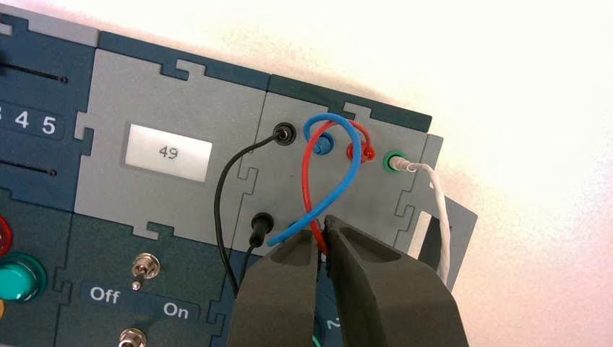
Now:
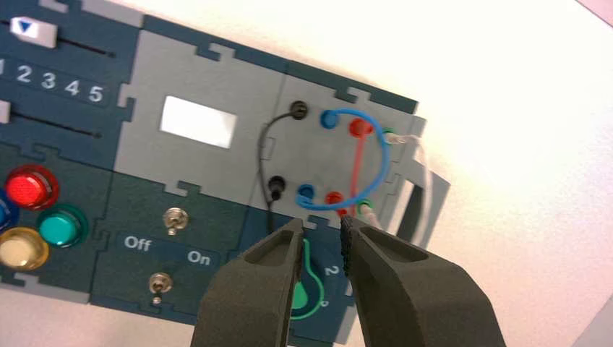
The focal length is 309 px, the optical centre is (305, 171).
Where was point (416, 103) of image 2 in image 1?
[428, 118]
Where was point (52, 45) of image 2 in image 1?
out of view
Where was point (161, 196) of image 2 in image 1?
[129, 240]
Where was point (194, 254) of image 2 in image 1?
[170, 306]
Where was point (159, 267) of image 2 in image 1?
[130, 322]
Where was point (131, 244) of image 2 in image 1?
[98, 296]
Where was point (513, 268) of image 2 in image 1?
[561, 305]
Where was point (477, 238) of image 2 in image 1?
[513, 269]
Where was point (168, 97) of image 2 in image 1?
[132, 126]
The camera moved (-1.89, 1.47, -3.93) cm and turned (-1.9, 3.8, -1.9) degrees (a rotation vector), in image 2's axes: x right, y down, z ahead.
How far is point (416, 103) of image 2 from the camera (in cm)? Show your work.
In image 1: (428, 118)
Lens distortion: small
Without the rotation = (428, 118) rotated by (1.9, -3.8, 1.9) degrees = (407, 112)
Parallax in x = 407 - 416 = -9 px, too small to triangulate
Depth ≈ 22.7 cm
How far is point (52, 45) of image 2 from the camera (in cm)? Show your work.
In image 1: out of view, so can't triangulate
Depth ≈ 19.5 cm
